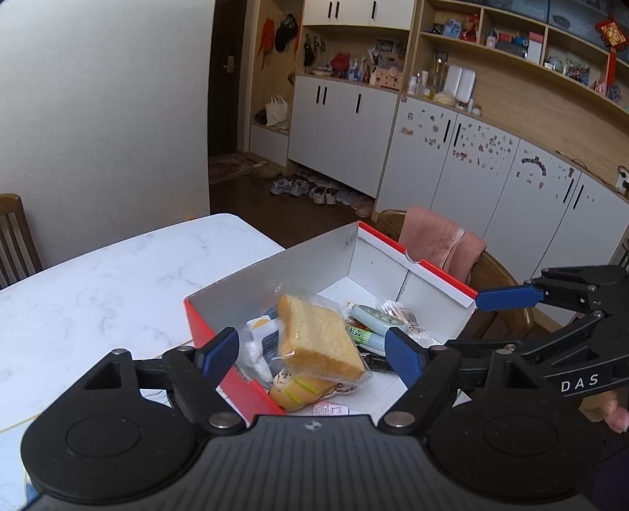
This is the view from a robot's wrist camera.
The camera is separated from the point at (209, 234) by 0.550 m.
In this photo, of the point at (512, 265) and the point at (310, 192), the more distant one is the point at (310, 192).
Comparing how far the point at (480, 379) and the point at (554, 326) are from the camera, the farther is the point at (554, 326).
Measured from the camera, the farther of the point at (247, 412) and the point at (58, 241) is the point at (58, 241).
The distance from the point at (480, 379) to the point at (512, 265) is 1.850 m.
